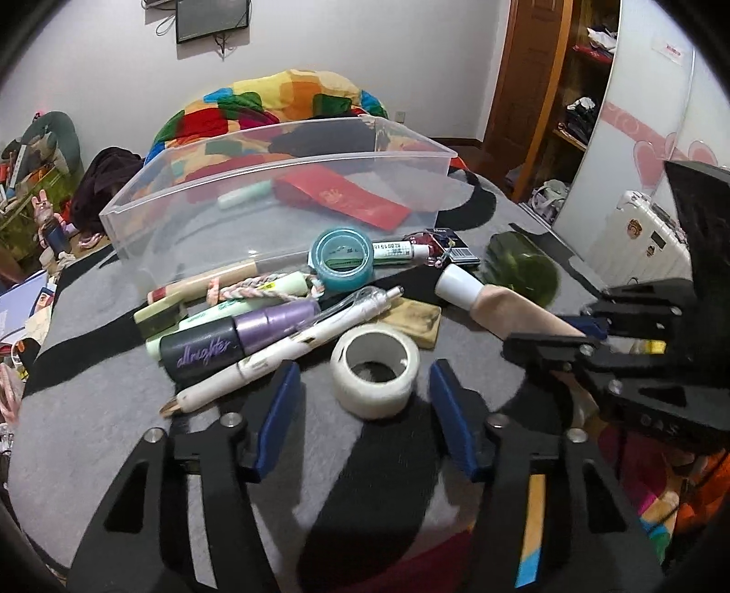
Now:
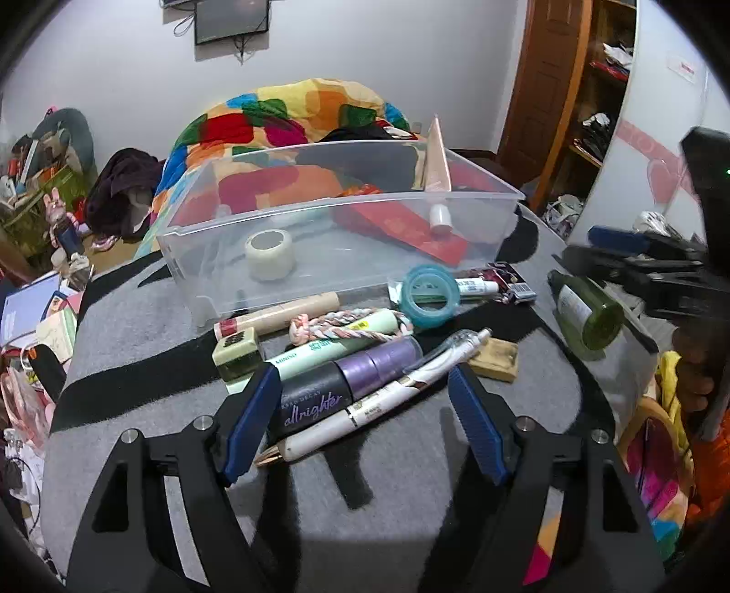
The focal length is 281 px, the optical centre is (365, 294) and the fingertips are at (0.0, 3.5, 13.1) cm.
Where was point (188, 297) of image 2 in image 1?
[135, 272]
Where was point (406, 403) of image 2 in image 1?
[298, 360]
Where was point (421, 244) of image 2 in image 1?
[357, 213]
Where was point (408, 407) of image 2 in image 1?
[307, 367]
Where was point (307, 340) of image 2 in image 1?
[217, 301]
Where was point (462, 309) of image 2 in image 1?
[386, 273]
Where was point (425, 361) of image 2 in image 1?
[321, 318]
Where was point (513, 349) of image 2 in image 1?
[434, 312]
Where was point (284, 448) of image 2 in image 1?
[180, 398]
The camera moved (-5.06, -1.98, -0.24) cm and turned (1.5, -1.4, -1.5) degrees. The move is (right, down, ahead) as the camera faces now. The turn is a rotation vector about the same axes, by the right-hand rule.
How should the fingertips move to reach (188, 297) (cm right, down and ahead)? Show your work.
Same point in image 1: (135, 272)
Lens distortion: too large to triangulate
Depth ≈ 15.7 cm
Right of the camera ≈ -11.5 cm
Down from the camera ≈ 0.2 cm
Offset = (right, down, depth) − fingertips = (-11.5, 0.2, 15.7) − (0.0, 3.5, 13.1) = (-11.5, -3.3, 2.6) cm
Between the fingers? no
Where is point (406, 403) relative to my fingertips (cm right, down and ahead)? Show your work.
Same point in image 1: (298, 360)
Lens distortion: small
With the camera's turn undone = (298, 360) rotated by (-1.5, 1.4, 1.5) degrees = (303, 366)
Disparity in x = 303 − 406 = -103 px
Pixels from centre = 303 − 365 = -62 px
Depth = (focal length × move right − pixels from centre × move ahead) / disparity = (281 × (-5.06) − (-62) × (-0.24)) / (-103) = (-1421.86 − 14.88) / (-103) = -1436.74 / (-103) = 13.9 cm
Right of the camera ≈ 2.1 cm
Down from the camera ≈ 5.7 cm
Offset = (right, down, depth) − fingertips = (2.1, 5.7, 13.9) − (0.0, 3.5, 13.1) = (2.1, 2.2, 0.8) cm
Between the fingers? no
